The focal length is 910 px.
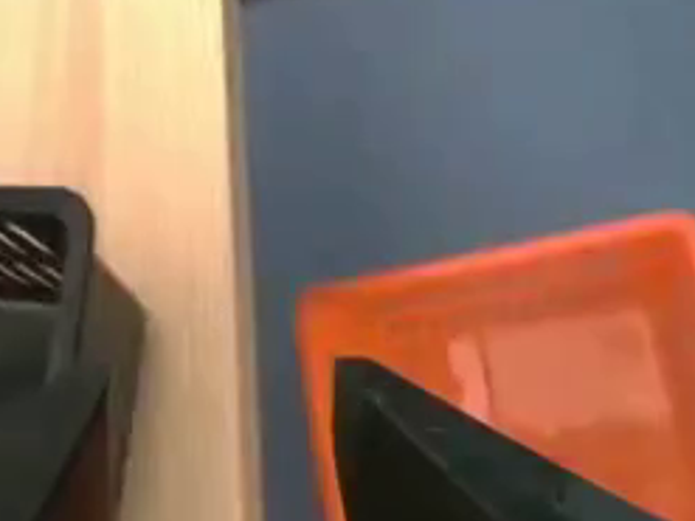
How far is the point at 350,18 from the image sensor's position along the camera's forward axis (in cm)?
36.4

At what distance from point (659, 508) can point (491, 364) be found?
6.4cm

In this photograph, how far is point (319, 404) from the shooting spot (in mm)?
307

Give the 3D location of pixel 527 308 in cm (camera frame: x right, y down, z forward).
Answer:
(5.4, 1.5, 30.7)

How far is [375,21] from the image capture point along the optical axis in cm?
36.1

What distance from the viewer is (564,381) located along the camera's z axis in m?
0.316

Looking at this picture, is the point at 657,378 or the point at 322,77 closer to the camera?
the point at 657,378

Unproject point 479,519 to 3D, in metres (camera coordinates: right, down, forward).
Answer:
(0.010, 0.020, 0.074)

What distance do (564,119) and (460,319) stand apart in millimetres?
81

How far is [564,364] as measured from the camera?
0.315m

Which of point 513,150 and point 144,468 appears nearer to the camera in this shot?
point 144,468

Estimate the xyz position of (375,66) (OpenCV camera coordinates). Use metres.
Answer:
(0.009, -0.074, 0.358)

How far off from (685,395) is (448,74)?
13.5 centimetres

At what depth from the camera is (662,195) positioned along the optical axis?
0.325 meters

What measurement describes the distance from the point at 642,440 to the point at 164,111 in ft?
0.618

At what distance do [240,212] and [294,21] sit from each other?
0.185 metres

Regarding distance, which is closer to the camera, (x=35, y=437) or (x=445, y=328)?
(x=35, y=437)

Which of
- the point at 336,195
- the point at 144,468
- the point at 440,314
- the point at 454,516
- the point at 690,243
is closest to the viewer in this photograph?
the point at 454,516

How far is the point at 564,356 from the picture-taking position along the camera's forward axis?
1.035 feet

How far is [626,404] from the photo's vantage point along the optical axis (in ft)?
1.020

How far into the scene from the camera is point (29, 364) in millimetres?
213

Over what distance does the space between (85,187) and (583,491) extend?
0.161 meters

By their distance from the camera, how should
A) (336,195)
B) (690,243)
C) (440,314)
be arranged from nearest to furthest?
(690,243) → (440,314) → (336,195)
